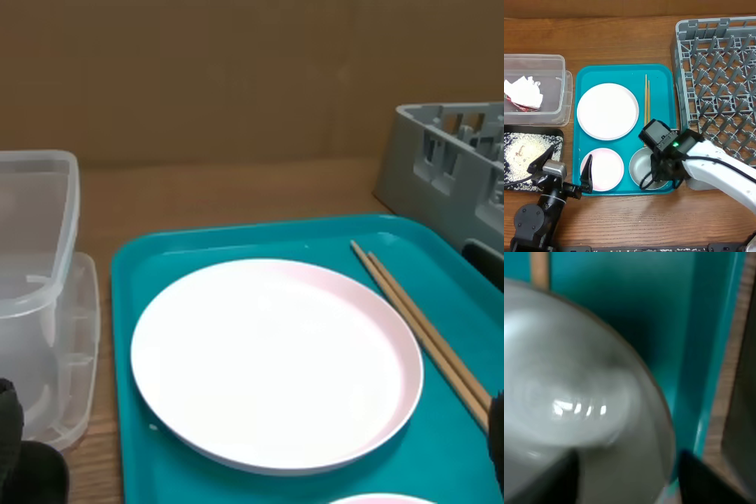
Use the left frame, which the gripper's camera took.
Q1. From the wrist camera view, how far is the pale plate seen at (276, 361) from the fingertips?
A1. About 0.241m from the pale plate seen at (276, 361).

